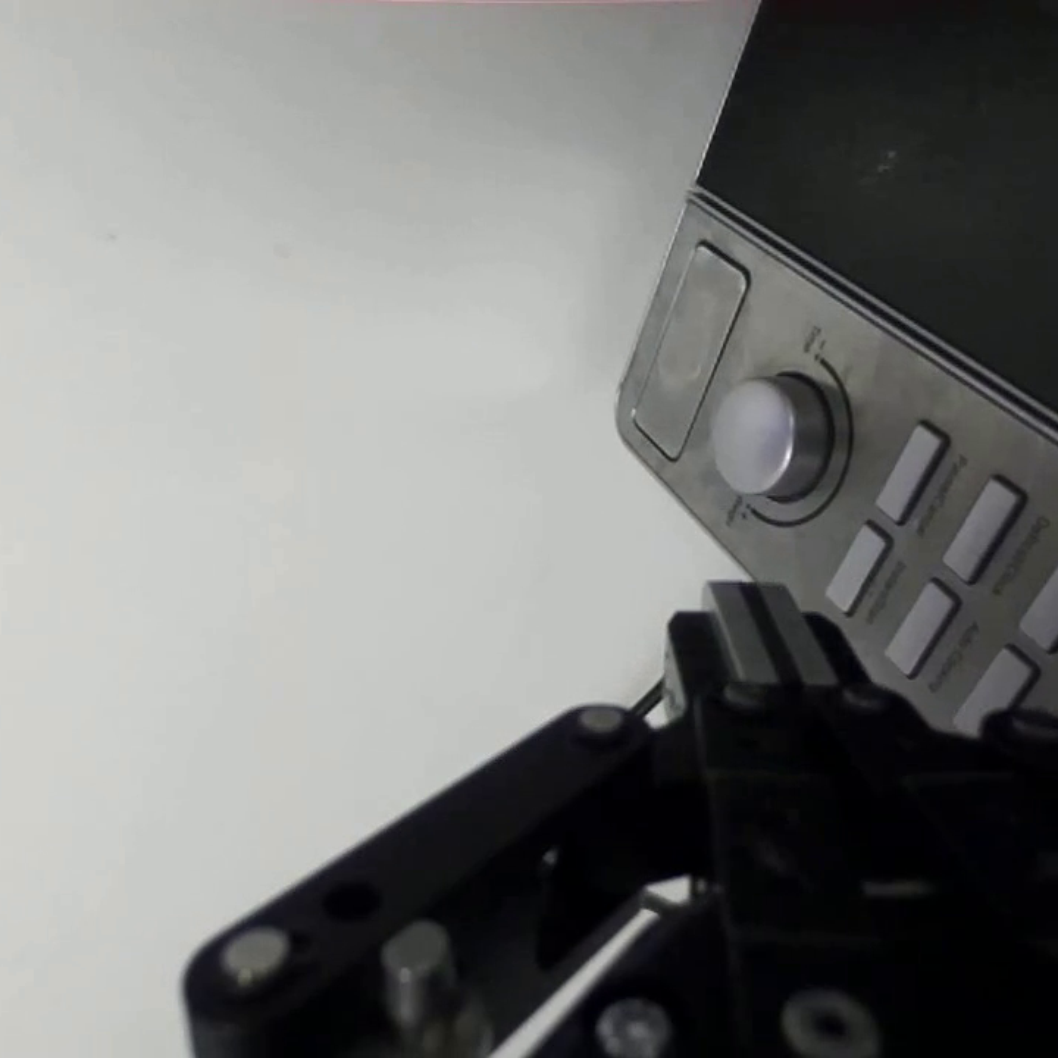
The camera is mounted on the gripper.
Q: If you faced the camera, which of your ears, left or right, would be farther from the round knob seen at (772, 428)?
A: right
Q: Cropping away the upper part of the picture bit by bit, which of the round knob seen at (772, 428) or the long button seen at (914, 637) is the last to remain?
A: the long button
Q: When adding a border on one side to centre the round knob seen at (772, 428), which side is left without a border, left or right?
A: left
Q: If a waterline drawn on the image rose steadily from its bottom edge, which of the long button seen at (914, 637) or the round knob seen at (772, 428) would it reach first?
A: the long button
